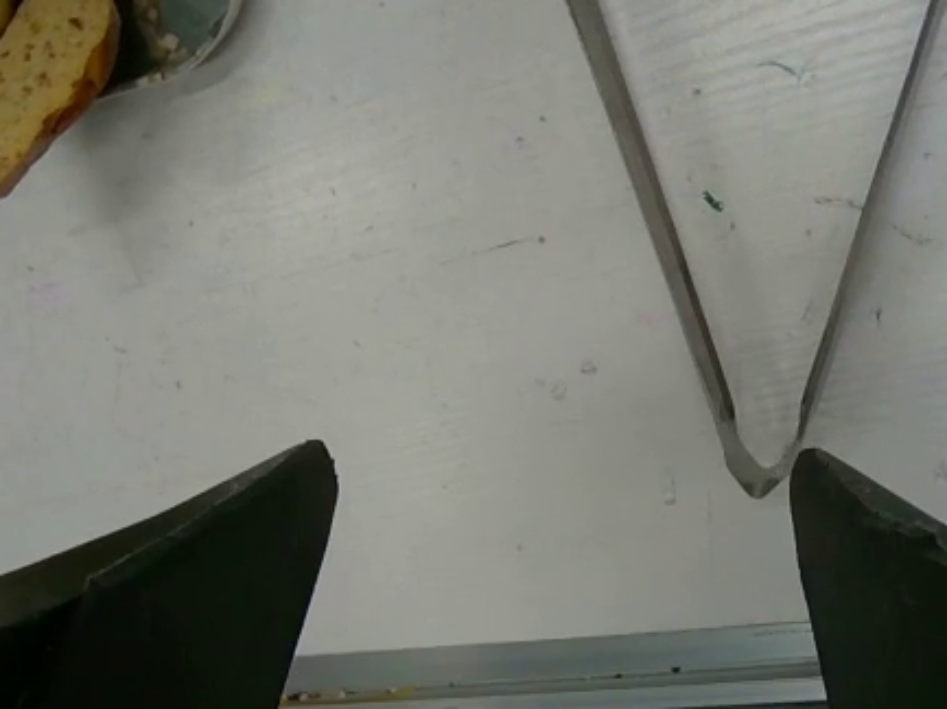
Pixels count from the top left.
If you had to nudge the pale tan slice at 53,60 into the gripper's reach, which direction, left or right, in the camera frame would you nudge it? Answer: right
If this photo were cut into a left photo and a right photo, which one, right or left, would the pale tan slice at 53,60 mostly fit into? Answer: left
